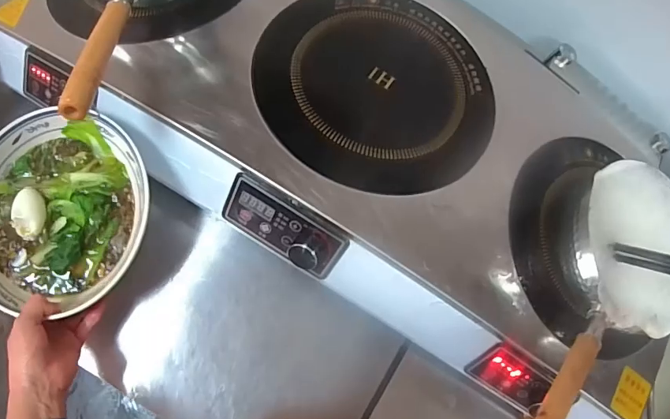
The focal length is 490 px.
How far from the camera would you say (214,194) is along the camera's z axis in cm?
52.8

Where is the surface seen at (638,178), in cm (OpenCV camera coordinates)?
(34.4, -5.0, 47.8)

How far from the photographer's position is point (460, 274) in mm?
495

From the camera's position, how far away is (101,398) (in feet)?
3.79

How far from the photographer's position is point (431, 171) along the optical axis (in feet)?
1.80

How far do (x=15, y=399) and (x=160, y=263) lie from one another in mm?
249

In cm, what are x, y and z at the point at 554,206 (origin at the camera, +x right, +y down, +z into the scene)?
(26.6, -1.2, 55.1)

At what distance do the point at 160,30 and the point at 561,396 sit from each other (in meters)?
0.59

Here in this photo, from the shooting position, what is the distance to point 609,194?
1.501 ft

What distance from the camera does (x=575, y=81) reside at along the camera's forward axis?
76.8 cm

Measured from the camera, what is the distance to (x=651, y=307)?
0.42m

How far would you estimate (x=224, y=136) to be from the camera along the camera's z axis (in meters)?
0.50

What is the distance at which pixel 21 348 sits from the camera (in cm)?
37.8

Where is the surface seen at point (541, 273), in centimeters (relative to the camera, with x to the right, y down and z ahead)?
(24.0, 6.8, 52.7)
